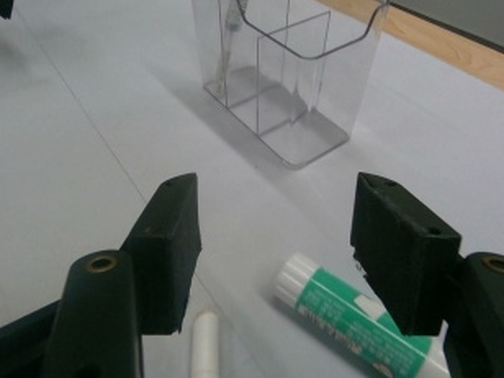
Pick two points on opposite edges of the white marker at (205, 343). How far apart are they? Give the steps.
Actual size: about 1.2 cm
Edges: (192, 343), (218, 343)
Size in pixels = 218 - 192 = 26 px
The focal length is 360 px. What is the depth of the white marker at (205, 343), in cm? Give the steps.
Distance = focal length * actual size / size in pixels = 360 * 1.2 / 26 = 16.6 cm
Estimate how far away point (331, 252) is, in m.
0.206
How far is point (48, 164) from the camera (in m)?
0.257
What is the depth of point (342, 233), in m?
0.214
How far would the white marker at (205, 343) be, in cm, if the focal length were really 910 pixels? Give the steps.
Distance = focal length * actual size / size in pixels = 910 * 1.2 / 26 = 42.0 cm
